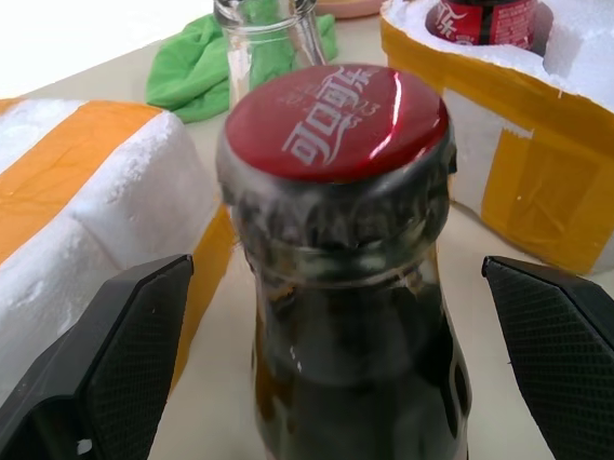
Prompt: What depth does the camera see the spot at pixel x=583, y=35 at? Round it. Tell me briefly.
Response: It's roughly 8 in from the lens.

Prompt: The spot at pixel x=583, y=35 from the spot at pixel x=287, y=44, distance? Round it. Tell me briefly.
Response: Somewhere around 7 in.

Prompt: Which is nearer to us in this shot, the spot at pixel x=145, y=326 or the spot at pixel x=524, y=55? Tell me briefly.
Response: Going with the spot at pixel x=145, y=326.

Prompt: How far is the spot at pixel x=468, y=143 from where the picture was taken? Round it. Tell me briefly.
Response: The depth is 9 in.

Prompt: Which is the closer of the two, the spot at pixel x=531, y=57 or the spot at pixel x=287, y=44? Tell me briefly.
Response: The spot at pixel x=287, y=44 is nearer.

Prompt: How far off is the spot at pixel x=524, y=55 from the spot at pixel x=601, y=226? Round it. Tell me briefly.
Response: Around 3 in.

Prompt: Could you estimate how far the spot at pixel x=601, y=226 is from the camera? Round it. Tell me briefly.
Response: About 8 in from the camera.

